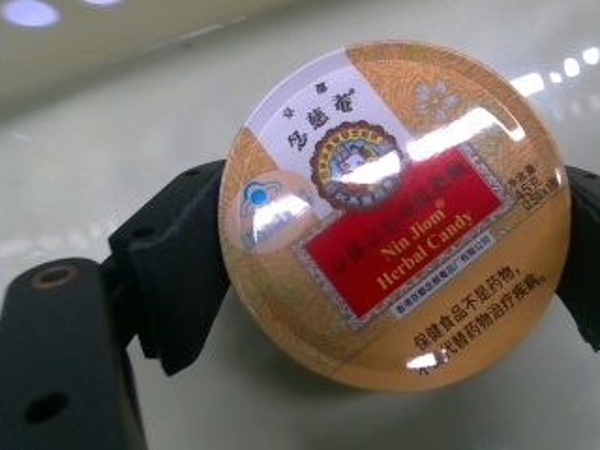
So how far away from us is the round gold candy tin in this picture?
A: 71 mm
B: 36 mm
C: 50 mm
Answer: A
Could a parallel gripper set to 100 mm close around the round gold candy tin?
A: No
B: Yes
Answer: B
